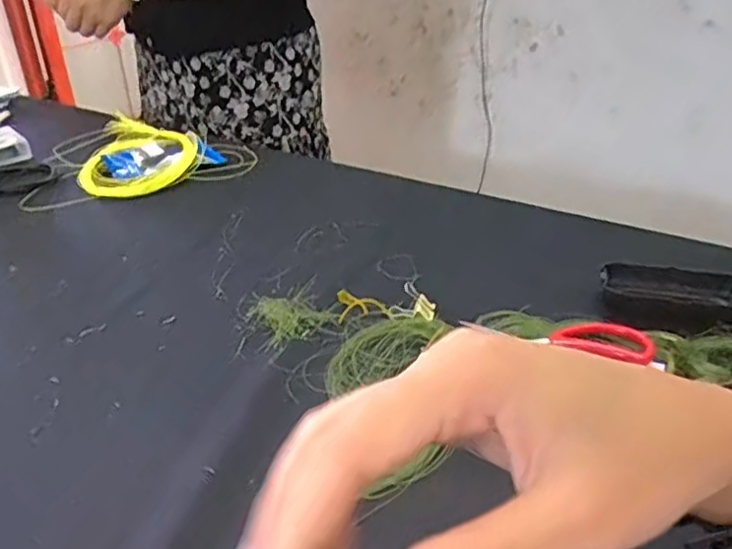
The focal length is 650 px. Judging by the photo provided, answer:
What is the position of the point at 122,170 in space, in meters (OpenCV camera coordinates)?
(-0.285, -0.122, 0.765)

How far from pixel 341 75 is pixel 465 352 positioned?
139.9 cm

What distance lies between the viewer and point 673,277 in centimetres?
53.0

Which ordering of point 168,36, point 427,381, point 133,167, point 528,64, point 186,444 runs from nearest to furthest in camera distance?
point 427,381 → point 186,444 → point 133,167 → point 168,36 → point 528,64

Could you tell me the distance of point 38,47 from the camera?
7.553ft

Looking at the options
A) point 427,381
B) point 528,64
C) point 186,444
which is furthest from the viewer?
point 528,64

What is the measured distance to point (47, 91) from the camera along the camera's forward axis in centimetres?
237.1

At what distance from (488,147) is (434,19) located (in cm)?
28.2

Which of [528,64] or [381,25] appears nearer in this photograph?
[528,64]

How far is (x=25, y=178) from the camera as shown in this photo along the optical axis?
765mm

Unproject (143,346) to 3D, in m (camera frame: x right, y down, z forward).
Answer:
(-0.173, 0.056, 0.503)

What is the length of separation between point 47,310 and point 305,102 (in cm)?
60.4

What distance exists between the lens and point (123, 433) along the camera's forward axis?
1.382ft

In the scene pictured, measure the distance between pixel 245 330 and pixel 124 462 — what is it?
14.5 centimetres

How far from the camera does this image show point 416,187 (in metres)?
0.739

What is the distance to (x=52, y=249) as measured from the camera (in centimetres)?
63.8

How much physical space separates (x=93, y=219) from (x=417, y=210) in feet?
1.157

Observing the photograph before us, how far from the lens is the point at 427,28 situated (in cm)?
136.2

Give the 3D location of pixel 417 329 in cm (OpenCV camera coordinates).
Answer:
(4.0, 4.3, 50.7)

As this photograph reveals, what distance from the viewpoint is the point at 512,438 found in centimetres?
16.0

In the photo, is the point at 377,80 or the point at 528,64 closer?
the point at 528,64

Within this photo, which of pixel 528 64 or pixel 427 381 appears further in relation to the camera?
pixel 528 64
